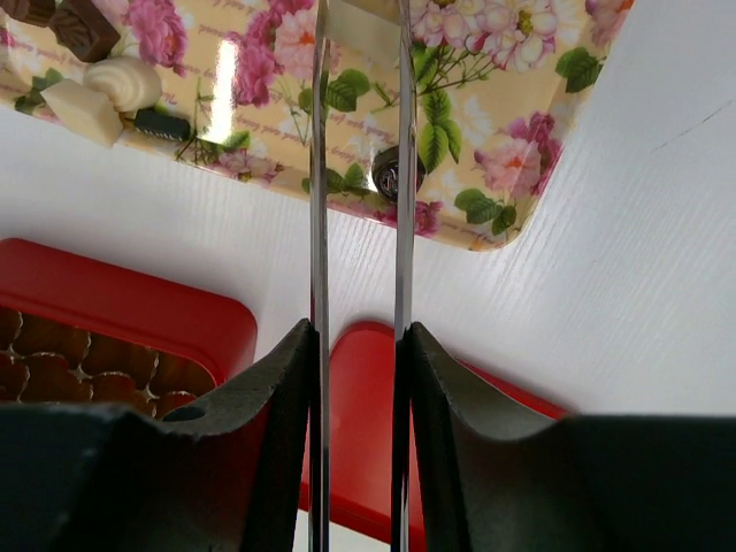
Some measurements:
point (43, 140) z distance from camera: 25.5 cm
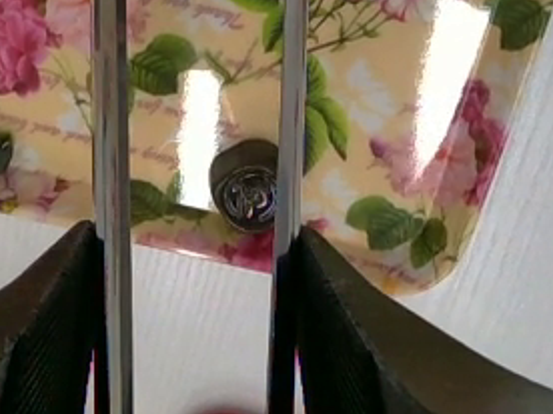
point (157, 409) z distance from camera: 30.0 cm
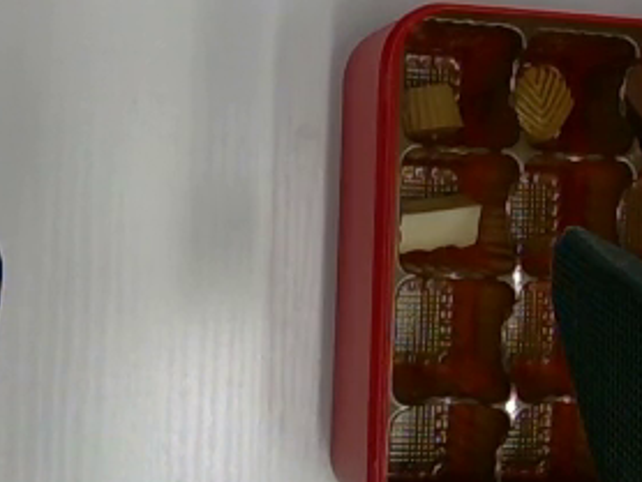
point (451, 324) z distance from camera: 34.3 cm
